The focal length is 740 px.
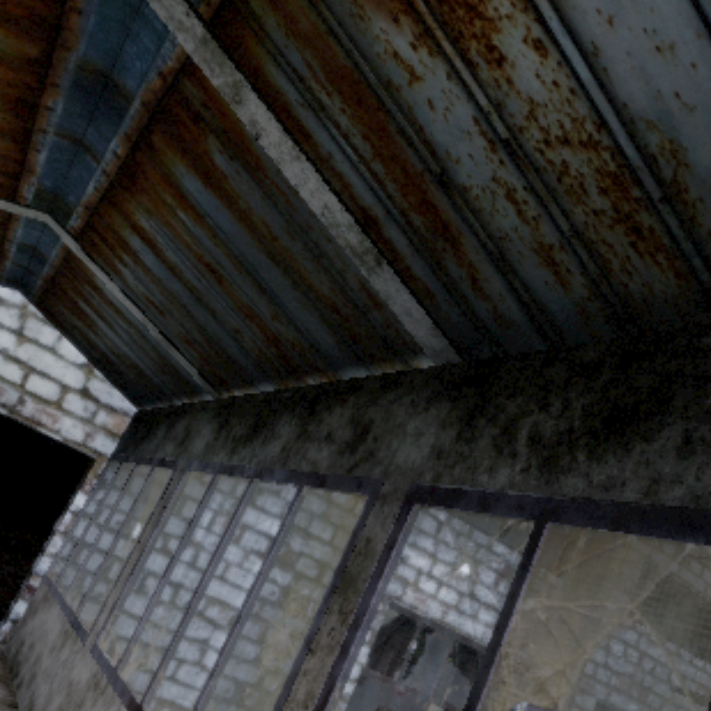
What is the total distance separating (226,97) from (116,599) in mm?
3908

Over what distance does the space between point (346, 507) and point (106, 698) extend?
5614mm

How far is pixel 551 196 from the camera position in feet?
7.10

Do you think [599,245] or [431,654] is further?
[431,654]

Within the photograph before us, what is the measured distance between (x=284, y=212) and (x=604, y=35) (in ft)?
5.74

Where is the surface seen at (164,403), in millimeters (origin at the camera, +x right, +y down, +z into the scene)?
(-1920, 518, 7476)

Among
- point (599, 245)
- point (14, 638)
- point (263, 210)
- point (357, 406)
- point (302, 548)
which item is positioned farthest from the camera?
point (302, 548)

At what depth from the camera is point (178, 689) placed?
8538 mm

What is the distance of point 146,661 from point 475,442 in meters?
7.20

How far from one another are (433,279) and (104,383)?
21.5ft

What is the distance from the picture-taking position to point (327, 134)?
8.76 ft

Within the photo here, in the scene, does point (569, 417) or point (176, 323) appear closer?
point (569, 417)

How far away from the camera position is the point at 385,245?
290 centimetres

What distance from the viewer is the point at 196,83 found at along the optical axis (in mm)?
3009

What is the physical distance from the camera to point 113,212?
461 centimetres

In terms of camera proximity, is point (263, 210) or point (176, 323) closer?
point (263, 210)

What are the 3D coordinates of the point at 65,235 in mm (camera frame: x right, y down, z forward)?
(-2102, -842, 5524)

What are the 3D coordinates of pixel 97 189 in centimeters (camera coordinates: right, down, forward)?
(-152, -96, 452)

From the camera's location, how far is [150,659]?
8.43 metres

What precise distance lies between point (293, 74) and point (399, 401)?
145 centimetres

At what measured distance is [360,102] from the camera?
2442 millimetres

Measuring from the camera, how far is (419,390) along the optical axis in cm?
325

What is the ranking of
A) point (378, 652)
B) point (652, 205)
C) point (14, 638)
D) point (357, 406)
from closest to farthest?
point (652, 205) → point (357, 406) → point (14, 638) → point (378, 652)
